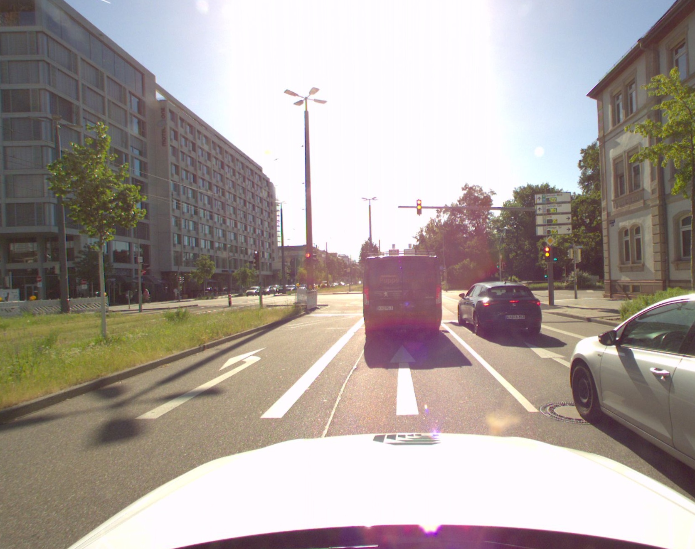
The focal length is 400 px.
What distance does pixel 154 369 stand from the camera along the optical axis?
780cm

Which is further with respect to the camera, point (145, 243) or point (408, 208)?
point (145, 243)

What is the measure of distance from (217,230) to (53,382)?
81.4 metres

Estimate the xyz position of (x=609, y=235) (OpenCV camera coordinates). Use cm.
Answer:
(1502, -221, 2126)

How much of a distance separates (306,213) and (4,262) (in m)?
48.9

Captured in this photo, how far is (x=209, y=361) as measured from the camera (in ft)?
27.5

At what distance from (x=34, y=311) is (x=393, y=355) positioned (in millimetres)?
27556

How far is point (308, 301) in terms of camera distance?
2580cm

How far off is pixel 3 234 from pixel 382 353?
56.6m

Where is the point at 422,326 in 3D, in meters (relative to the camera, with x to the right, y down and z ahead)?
(1.96, 1.31, 10.05)

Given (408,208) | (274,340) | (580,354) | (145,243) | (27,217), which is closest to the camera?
(580,354)

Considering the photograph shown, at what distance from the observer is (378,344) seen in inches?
378

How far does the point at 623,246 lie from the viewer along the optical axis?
20124 mm

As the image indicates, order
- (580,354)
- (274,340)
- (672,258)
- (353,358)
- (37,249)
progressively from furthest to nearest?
(37,249) → (672,258) → (274,340) → (353,358) → (580,354)

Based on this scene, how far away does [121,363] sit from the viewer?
7527 mm

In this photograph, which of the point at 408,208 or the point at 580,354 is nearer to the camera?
the point at 580,354

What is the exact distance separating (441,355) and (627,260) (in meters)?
18.0

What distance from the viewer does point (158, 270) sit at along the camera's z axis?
6780cm

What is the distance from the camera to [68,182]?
11.5 meters

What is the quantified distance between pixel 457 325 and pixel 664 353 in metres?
10.3

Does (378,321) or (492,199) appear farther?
(492,199)

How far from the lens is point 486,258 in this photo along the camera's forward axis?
59.3 meters

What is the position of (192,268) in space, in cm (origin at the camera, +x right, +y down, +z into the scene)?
(-2606, -98, 7406)
